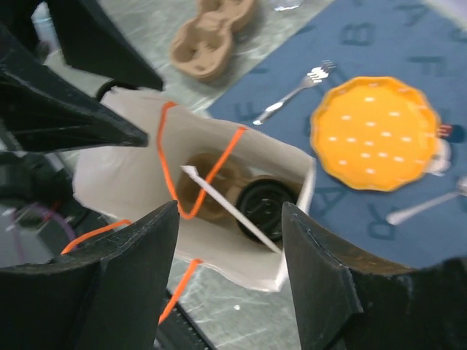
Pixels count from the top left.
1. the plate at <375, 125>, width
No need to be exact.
8 inches
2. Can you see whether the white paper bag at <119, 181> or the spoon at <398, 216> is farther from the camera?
The spoon
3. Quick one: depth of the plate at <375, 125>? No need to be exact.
19 inches
